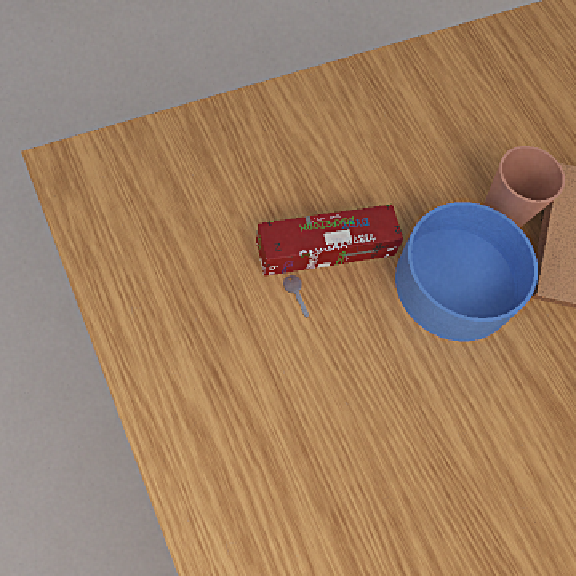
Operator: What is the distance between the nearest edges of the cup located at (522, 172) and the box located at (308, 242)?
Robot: 0.119 meters
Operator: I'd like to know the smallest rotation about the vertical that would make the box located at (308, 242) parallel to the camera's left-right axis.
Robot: 13 deg
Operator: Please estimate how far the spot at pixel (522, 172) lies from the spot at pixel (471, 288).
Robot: 0.157 meters
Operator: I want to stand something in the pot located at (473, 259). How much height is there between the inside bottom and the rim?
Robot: 0.054 meters
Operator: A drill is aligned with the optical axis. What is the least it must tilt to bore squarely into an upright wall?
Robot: 65 deg
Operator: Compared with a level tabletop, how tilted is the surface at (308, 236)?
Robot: 0 deg
